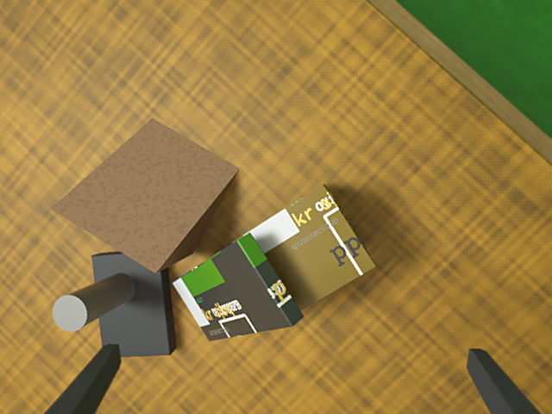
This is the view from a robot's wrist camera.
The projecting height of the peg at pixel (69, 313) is 5 centimeters.
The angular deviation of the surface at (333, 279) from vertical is 90 degrees.
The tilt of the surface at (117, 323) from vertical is 90 degrees.
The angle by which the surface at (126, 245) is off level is 43 degrees.
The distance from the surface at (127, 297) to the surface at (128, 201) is 6 centimeters.
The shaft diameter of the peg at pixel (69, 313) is 2 centimeters.
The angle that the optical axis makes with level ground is 82 degrees.
